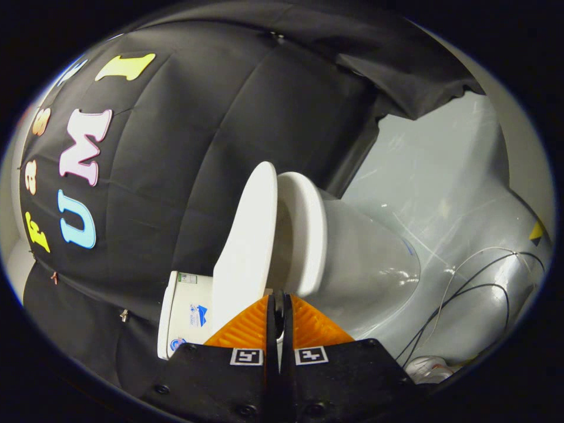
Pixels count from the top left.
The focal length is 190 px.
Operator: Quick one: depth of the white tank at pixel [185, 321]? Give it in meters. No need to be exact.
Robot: 0.38 m.
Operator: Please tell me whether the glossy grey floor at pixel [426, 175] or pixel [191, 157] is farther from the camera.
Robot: Pixel [191, 157].
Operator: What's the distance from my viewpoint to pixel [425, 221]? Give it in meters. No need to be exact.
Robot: 0.45 m.
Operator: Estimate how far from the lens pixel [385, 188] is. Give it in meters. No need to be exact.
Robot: 0.62 m.
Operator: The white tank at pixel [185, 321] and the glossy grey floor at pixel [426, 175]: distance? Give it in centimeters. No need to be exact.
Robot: 88 cm.
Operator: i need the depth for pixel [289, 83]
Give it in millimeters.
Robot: 566 mm.
